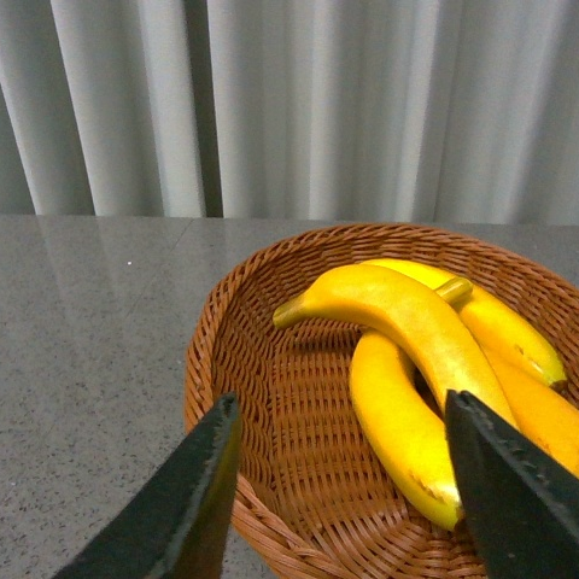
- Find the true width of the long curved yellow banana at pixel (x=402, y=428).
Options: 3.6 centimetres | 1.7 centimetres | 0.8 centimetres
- 3.6 centimetres
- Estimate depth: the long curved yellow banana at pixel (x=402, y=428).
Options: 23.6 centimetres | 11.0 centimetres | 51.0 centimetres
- 23.6 centimetres
